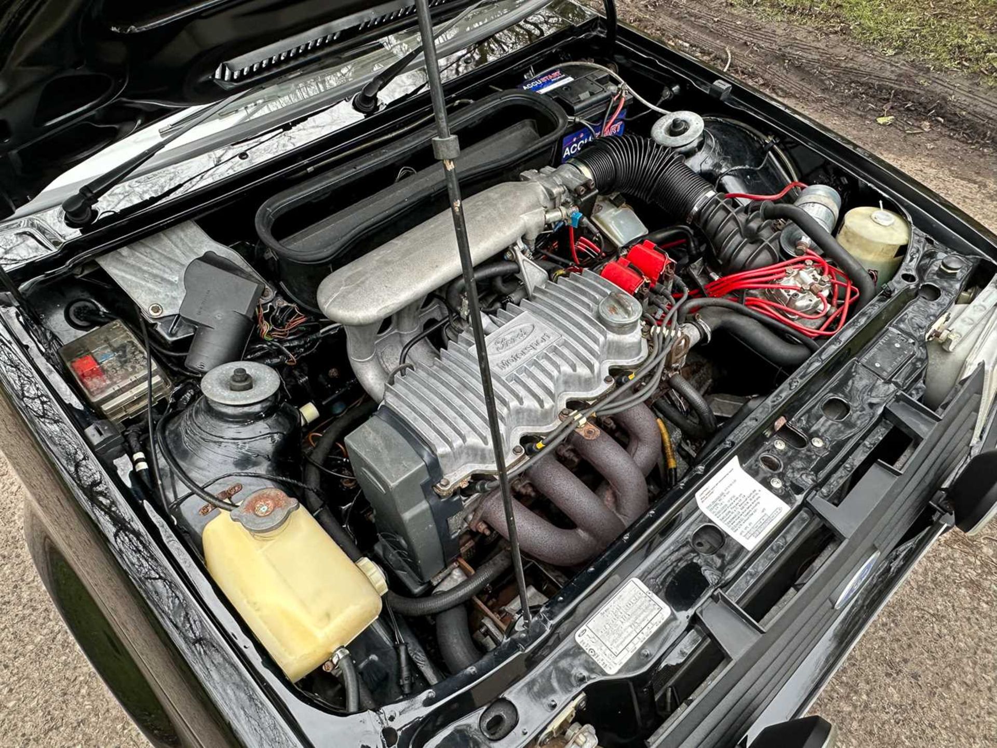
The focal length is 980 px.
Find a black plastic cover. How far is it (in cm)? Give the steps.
Location: (403, 187)
Opposite edges: (274, 252), (558, 106)
Apparent size = √((558 - 274)² + (252 - 106)²) = 319 px
True size ≈ 49.9 cm
Distance = focal length · true size / apparent size = 980 · 49.9 / 319 = 153.3 cm
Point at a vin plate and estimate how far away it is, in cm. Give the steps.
Location: (622, 625)
Opposite edges: (591, 657), (654, 593)
Apparent size = √((654 - 591)² + (657 - 593)²) = 90 px
True size ≈ 10.8 cm
Distance = focal length · true size / apparent size = 980 · 10.8 / 90 = 117.6 cm
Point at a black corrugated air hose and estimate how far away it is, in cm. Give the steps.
Location: (680, 197)
Opposite edges: (592, 143), (778, 258)
Apparent size = √((778 - 592)² + (258 - 143)²) = 219 px
True size ≈ 36.9 cm
Distance = focal length · true size / apparent size = 980 · 36.9 / 219 = 165.1 cm
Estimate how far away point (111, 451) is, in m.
1.274
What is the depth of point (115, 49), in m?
1.314
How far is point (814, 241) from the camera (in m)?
1.593
